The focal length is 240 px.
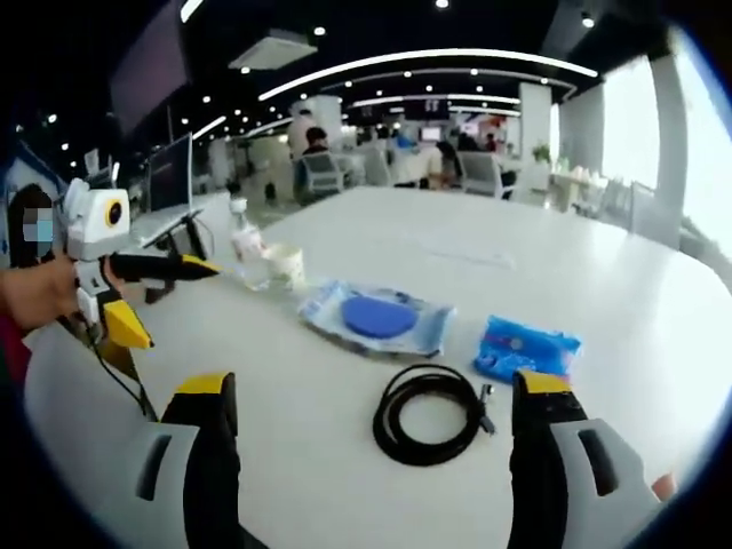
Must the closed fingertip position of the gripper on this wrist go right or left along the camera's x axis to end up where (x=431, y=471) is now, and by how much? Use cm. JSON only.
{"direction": "right", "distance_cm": 4.4}

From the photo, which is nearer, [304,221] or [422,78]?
[304,221]

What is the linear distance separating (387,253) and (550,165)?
3.356m

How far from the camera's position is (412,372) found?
266mm

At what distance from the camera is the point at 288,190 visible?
4281 mm

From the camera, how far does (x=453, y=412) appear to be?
21.3 cm

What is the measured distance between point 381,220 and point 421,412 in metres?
0.606

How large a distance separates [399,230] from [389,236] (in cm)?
4.4

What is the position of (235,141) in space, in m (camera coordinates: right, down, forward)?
(-2.704, -2.575, 3.803)

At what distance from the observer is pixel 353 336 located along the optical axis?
1.026ft

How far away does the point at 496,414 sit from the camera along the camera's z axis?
0.198m

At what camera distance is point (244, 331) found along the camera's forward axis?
13.50 inches

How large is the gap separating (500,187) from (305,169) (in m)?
2.495

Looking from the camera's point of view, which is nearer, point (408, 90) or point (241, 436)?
point (241, 436)

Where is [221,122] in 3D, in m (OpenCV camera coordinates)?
(-2.991, -2.954, 3.524)

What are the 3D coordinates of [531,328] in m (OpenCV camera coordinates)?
(0.200, 0.073, 0.249)

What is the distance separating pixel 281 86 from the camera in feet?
11.550

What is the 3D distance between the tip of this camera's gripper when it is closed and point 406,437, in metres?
0.124

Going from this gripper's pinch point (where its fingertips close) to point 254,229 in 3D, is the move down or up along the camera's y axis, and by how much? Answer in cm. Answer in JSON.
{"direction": "up", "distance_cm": 13.0}

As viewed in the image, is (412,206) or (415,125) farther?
(415,125)

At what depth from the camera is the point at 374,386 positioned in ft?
0.835

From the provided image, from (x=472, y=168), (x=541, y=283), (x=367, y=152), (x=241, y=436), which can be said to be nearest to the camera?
(x=241, y=436)

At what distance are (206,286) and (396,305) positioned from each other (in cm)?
43.2

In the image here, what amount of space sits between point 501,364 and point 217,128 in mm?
5469

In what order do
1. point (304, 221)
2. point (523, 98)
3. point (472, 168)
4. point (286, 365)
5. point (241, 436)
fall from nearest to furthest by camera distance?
point (241, 436) < point (286, 365) < point (304, 221) < point (472, 168) < point (523, 98)

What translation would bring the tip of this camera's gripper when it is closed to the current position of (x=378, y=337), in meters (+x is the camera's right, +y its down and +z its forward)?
(-0.001, 0.034, 0.185)

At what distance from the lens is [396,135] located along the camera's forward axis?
3.048 meters
